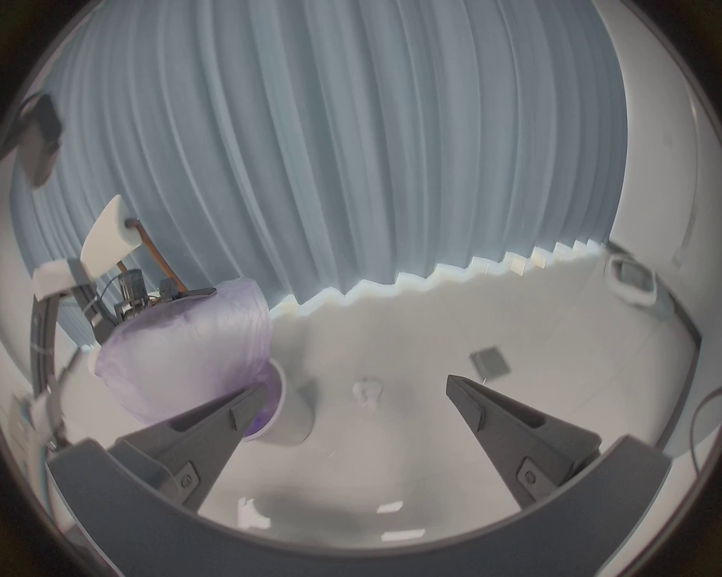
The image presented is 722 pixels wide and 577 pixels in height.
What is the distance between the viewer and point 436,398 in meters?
0.516

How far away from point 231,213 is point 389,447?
0.965 metres

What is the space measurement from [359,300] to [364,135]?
677 mm

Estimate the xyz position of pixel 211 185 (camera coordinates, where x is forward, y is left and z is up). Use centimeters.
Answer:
(56.2, 55.3, 38.2)

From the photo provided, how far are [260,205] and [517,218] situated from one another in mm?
1093

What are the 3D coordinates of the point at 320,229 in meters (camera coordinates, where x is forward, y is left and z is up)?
(0.736, 0.155, 0.230)

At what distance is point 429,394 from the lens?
0.528 meters

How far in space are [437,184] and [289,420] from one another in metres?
0.882

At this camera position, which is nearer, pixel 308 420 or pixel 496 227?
pixel 308 420

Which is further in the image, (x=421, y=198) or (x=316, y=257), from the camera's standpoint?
(x=316, y=257)

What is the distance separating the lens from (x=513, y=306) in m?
0.689

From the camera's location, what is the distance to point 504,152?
1.841ft

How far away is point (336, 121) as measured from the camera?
0.534 m

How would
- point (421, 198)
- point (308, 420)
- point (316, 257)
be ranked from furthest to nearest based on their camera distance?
point (316, 257), point (421, 198), point (308, 420)

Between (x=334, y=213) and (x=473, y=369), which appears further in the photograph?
(x=334, y=213)

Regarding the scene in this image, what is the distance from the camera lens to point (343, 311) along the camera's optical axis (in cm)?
89.3

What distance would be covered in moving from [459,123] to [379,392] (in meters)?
0.962

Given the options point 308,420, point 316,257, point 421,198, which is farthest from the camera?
point 316,257

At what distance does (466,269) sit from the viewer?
3.011 feet

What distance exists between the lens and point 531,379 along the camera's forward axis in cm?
46.0

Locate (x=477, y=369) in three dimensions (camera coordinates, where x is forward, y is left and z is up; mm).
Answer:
(547, -379, -264)

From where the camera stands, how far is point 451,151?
1.946ft

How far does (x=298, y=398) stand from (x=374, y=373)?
0.891 feet
